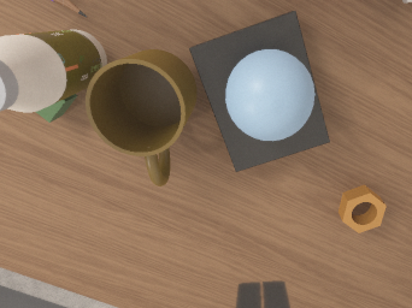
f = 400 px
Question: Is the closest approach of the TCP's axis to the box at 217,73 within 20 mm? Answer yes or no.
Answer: No

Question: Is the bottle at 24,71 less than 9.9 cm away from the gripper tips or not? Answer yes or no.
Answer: No

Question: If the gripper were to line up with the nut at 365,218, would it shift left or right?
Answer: Right

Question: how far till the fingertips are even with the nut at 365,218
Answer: 26.3 cm

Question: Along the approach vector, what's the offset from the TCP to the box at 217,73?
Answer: 24.9 cm

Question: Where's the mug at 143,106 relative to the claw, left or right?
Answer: Left

